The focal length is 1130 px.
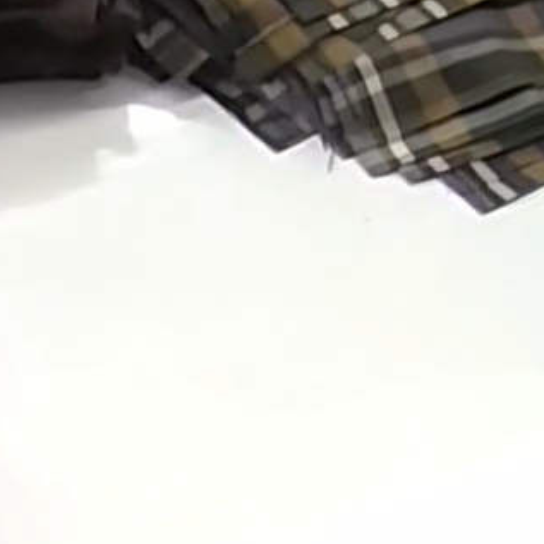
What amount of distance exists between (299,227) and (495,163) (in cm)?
8.3

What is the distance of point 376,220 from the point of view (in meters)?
0.429

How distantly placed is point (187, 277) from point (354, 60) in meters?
0.108

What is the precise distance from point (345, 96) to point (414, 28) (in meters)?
0.044

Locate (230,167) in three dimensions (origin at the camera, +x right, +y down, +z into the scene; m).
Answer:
(-0.016, -0.040, 0.433)

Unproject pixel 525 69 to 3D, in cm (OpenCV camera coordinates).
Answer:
(10.4, -8.3, 46.2)

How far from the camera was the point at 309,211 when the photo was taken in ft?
1.406

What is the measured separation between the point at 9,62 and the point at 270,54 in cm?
10.0

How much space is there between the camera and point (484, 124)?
0.446 meters

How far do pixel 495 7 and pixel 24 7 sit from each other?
0.194 metres

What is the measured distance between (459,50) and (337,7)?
2.04 inches

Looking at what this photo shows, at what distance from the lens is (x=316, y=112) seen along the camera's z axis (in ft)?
1.456

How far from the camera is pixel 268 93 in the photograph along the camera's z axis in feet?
1.471

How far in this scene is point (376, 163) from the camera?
1.437ft

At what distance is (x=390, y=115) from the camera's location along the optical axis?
444 mm

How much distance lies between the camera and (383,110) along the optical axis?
0.444 meters

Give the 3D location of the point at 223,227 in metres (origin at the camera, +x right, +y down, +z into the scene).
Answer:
(-0.018, -0.017, 0.421)

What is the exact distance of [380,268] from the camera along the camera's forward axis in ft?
1.388
